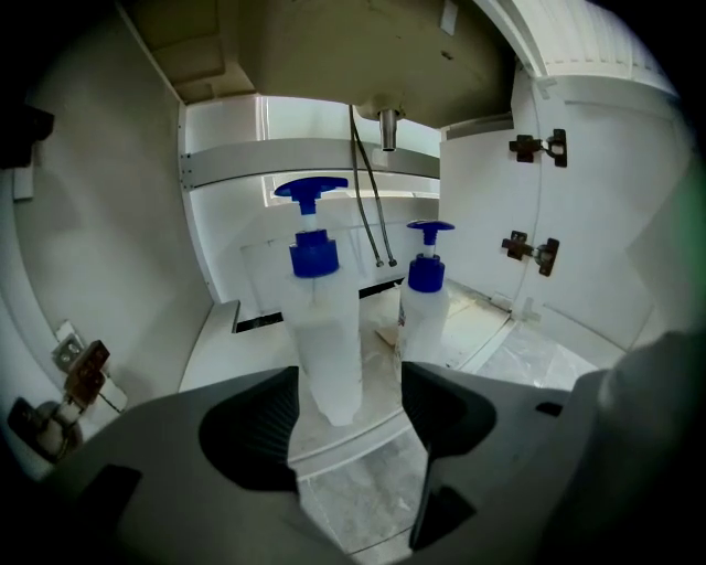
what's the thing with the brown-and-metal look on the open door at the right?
It's a cabinet door hinge, one of two on that door.
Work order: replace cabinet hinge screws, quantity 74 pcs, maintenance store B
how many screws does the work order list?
74 pcs
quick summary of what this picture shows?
A gripper reaches toward two white pump bottles with blue tops inside an open white cabinet under a sink, with hoses hanging at the back.
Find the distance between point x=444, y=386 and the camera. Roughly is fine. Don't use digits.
Two inches.
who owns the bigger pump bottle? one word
Unknown
